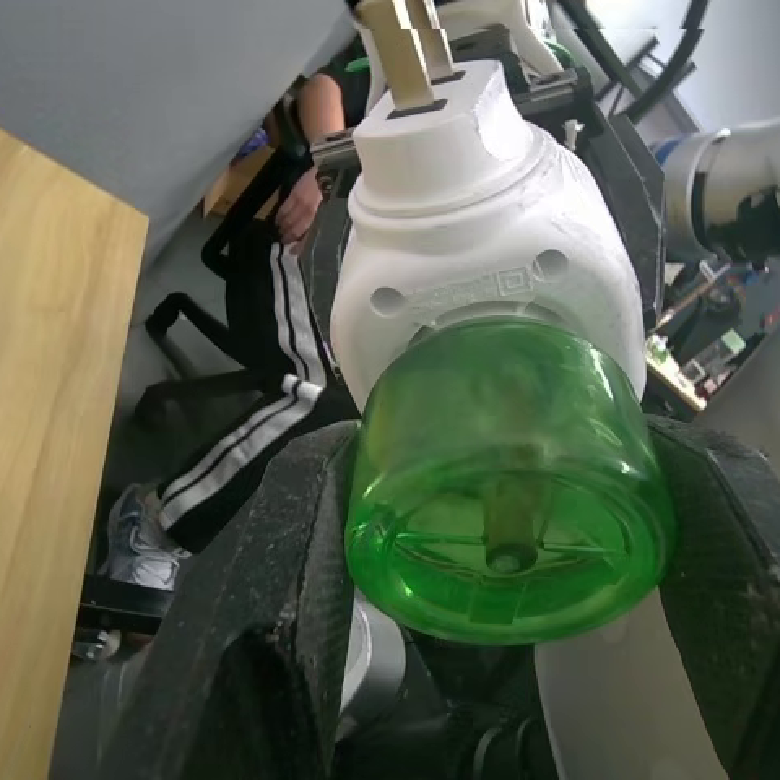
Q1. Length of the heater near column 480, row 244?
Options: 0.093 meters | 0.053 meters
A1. 0.093 meters

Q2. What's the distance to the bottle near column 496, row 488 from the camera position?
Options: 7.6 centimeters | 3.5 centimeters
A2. 7.6 centimeters

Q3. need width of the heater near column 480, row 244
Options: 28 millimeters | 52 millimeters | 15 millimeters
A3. 52 millimeters

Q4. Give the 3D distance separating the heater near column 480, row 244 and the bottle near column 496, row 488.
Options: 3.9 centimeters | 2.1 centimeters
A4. 3.9 centimeters

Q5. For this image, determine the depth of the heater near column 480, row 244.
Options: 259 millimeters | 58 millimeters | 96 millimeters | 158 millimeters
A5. 96 millimeters

